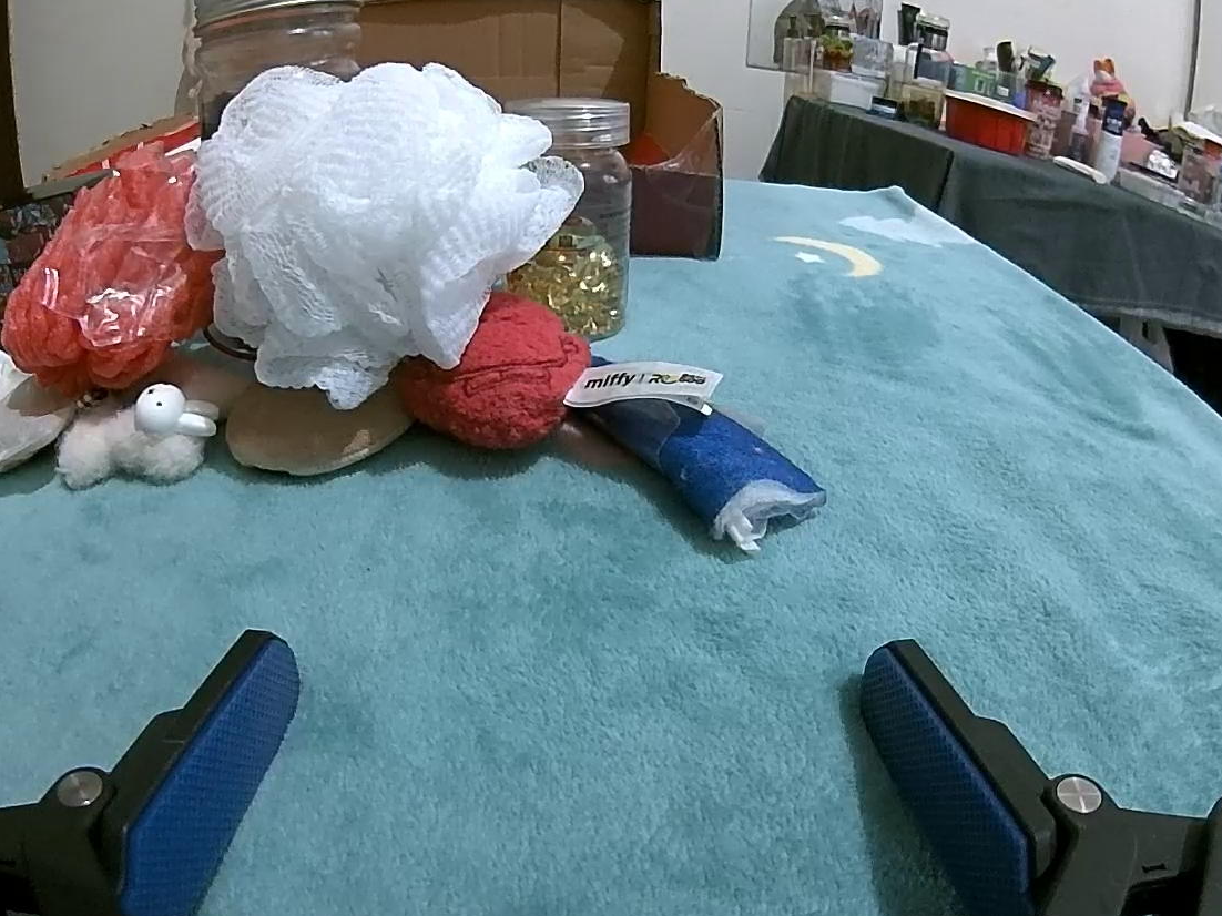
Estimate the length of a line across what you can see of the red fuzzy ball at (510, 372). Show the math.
Physical size ≈ 4.0 cm
Endpoints: (436, 431), (566, 329)
Size in the image = √((566 − 436)² + (431 − 329)²) = 165 px
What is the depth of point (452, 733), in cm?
9.9
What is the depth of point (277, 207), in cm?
12.4
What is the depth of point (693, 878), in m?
0.079
